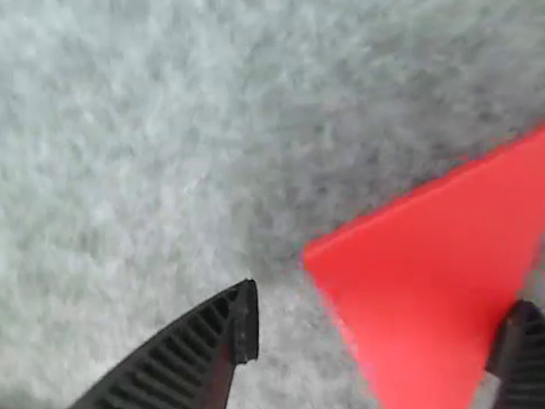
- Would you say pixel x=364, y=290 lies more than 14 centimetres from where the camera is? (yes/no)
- no
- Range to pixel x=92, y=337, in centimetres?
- roughly 14.3 centimetres
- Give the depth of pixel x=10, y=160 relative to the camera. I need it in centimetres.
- roughly 13.6 centimetres
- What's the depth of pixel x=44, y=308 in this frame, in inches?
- roughly 5.6 inches
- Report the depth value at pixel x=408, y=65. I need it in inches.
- roughly 4.6 inches
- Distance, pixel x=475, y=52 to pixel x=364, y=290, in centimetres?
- roughly 5.8 centimetres
